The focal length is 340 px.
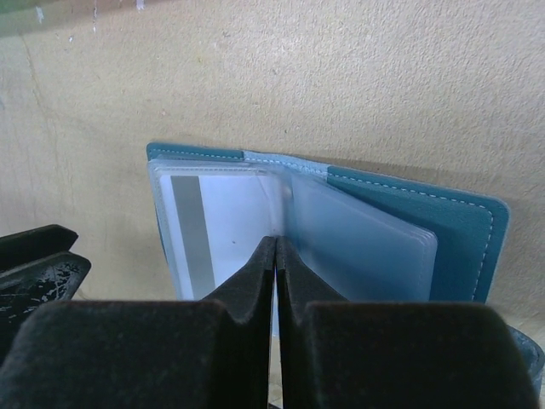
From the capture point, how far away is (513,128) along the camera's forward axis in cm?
10.0

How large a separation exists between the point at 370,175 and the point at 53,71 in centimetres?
18.2

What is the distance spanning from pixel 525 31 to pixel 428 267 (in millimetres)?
72

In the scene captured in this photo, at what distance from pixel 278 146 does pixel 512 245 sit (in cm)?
9.2

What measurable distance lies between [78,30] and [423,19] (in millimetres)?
158

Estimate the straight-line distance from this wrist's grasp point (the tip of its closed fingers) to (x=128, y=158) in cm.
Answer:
9.9

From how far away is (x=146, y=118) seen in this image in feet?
0.54

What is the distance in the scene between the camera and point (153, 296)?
23.2 cm

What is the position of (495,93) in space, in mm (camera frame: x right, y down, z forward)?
(65, -34, 98)

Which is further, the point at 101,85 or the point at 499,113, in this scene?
the point at 101,85

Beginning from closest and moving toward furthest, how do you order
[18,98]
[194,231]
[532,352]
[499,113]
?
[499,113] → [532,352] → [194,231] → [18,98]

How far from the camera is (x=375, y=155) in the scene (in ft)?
0.40

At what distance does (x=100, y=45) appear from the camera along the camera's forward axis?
0.16 meters

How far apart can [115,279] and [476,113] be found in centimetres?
24.6

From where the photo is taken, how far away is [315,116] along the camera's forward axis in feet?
0.41

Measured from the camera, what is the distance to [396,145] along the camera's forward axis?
117 millimetres

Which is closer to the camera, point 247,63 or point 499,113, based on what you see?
point 499,113

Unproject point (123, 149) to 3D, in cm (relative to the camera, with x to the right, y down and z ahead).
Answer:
(-8.5, -3.3, 18.3)

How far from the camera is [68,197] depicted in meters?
0.23

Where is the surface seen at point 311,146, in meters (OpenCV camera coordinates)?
(0.013, -0.024, 0.132)

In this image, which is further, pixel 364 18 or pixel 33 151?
pixel 33 151

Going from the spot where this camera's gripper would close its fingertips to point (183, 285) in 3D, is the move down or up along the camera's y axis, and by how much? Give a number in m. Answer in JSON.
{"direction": "down", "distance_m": 0.024}

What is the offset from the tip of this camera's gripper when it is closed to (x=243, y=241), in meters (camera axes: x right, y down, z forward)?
(-0.015, -0.001, 0.007)

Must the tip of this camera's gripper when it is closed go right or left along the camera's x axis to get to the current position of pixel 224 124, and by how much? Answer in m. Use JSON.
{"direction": "left", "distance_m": 0.022}

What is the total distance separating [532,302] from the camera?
0.12 m

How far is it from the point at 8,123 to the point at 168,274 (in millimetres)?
152

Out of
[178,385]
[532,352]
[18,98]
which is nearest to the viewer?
[178,385]
